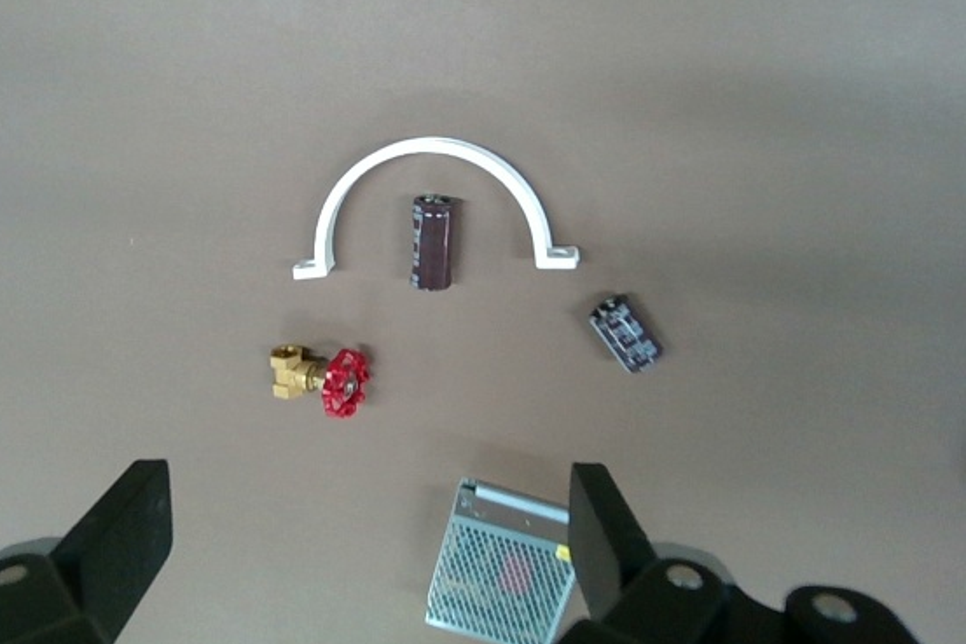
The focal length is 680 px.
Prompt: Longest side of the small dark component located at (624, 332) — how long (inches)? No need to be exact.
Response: 2

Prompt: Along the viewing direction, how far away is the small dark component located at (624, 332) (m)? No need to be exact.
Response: 0.45

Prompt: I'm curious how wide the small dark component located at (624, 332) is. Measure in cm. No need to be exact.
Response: 3

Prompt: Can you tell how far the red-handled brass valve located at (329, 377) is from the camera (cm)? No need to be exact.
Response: 48

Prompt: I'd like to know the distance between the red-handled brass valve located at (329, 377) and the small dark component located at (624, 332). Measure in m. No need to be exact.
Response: 0.21

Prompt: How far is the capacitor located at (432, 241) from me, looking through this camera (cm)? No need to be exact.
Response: 46

